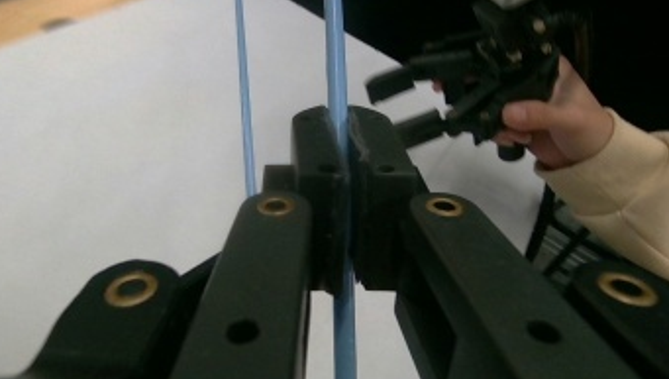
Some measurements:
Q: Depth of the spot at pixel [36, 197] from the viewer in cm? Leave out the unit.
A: 29.4
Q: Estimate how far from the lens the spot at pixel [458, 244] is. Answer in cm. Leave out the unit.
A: 7.0
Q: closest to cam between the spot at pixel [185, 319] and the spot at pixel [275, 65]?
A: spot at pixel [185, 319]
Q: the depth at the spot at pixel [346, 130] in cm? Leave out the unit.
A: 11.0
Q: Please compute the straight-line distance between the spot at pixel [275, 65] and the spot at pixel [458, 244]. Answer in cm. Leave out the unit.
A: 43.5
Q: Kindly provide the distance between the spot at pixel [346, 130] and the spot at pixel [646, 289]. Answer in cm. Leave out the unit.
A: 6.9
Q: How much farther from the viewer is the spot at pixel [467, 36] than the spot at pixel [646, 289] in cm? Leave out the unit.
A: 28.8
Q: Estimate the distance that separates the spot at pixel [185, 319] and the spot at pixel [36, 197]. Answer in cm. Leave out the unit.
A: 29.9
